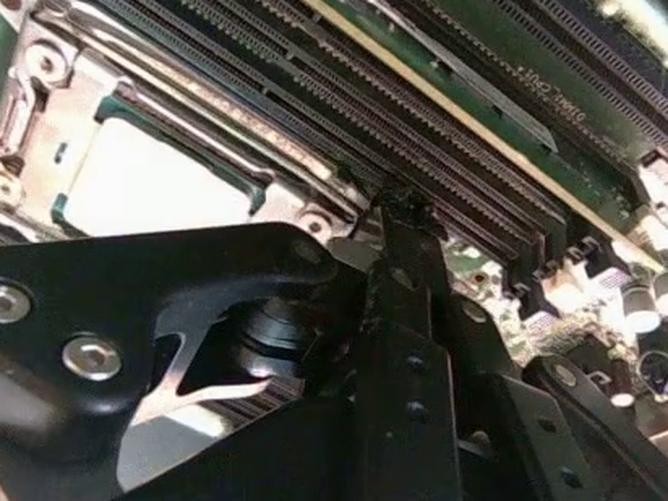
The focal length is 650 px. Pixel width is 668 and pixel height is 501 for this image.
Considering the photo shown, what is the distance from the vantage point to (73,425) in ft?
0.22

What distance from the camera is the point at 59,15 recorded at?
0.443 feet

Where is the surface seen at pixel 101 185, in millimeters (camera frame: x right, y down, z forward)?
(-57, -16, 160)

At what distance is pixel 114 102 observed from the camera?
0.475 feet

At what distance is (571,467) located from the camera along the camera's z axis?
81mm

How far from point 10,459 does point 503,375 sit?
71 mm

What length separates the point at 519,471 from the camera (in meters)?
0.08

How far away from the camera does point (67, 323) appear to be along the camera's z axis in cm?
7.4

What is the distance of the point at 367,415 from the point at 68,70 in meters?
0.11

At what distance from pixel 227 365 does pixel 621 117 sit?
91 millimetres

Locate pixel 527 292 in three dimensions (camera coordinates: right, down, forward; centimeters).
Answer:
(4.5, 1.0, 14.8)

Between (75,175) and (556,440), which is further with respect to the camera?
(75,175)

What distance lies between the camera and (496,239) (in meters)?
0.15

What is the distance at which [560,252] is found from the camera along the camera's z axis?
0.469ft

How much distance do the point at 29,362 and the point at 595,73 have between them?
101 millimetres

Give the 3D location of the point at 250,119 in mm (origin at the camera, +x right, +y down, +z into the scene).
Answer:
(-19, -29, 145)

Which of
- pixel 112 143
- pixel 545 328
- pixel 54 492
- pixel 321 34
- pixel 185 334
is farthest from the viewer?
pixel 545 328

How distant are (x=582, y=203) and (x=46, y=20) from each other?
0.11 metres

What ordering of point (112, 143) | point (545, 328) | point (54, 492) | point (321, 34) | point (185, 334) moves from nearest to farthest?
1. point (54, 492)
2. point (185, 334)
3. point (321, 34)
4. point (112, 143)
5. point (545, 328)

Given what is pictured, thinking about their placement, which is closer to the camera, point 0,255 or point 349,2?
point 0,255

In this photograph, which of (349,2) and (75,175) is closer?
(349,2)

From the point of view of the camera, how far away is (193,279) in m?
0.09

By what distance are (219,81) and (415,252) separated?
0.183ft
